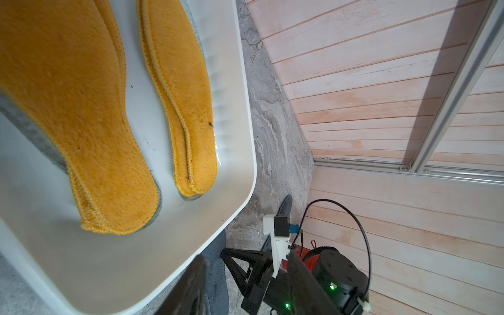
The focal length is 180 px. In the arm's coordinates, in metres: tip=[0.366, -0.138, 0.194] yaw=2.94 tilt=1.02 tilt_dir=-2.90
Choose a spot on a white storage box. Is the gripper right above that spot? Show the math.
White storage box: at (90, 272)
Going straight down, the gripper lands at: (128, 207)
Error right in the picture ≈ -0.032 m
Error up in the picture ≈ -0.050 m
Picture right, in the arm's axes = (cos(yaw), sin(yaw)) = (cos(2.94), sin(2.94)) = (-0.980, 0.200)
Picture up, in the arm's axes = (-sin(yaw), cos(yaw)) = (-0.200, -0.980)
Move = error right * picture right + error up * picture up = -0.032 * (-0.980, 0.200) + (-0.050) * (-0.200, -0.980) = (0.041, 0.043) m
Target = tip + move = (0.366, -0.138) + (0.041, 0.043) = (0.407, -0.095) m
Distance to move = sqrt(0.041^2 + 0.043^2) = 0.059 m
Lined up (within 0.02 m)? 0.059 >= 0.02, so no
